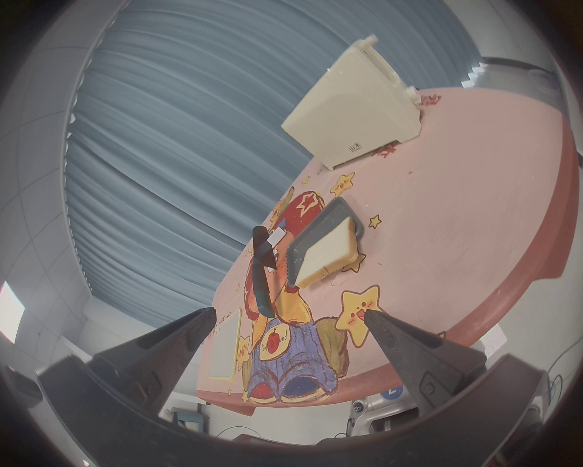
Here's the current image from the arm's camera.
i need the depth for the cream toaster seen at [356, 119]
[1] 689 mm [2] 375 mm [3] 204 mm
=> 3
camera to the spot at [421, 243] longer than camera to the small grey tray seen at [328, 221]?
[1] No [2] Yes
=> 1
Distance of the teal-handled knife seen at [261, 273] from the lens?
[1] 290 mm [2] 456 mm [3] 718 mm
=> 1
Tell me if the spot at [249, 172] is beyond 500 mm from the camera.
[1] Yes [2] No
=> 1
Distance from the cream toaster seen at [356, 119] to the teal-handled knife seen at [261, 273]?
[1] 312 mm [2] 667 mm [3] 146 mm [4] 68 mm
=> 1
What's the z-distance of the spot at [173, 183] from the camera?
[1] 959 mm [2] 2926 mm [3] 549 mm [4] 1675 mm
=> 1
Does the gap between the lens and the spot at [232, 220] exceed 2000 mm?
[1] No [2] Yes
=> 1
